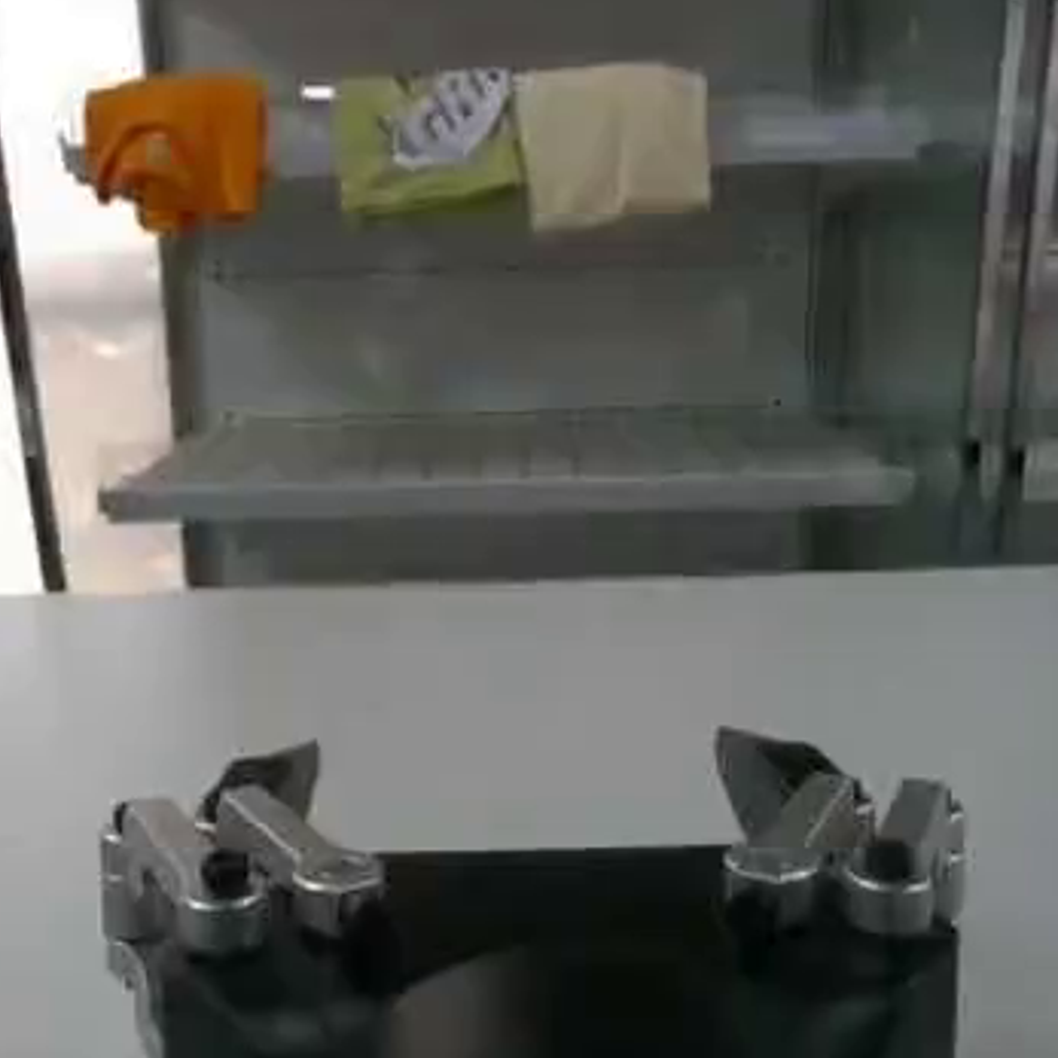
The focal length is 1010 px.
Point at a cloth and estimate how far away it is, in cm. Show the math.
Location: (614, 120)
Endpoints: (523, 153), (705, 136)
Size in the image = √((705 − 523)² + (153 − 136)²) = 183 px
Physical size ≈ 18.3 cm
Distance from the camera = focal length × physical size ÷ size in the image = 1010 × 18.3 ÷ 183 = 101.0 cm
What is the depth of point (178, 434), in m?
1.46
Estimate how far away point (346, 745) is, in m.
0.40
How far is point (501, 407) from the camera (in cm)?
145.8
